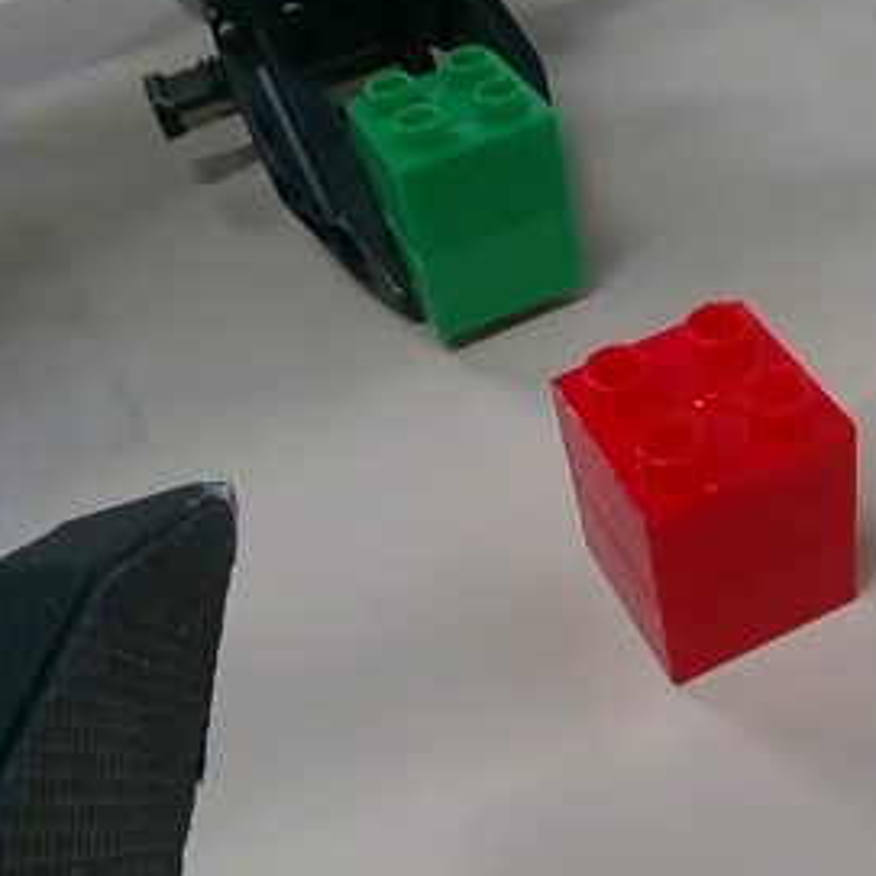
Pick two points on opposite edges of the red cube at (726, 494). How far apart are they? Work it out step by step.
Actual size: about 4.5 cm
Endpoints: (649, 337), (791, 627)
Size in the image = sqrt((791 - 649)^2 + (627 - 337)^2) = 323 px
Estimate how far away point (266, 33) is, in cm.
26.1
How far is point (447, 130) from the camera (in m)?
0.218
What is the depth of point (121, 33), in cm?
35.7
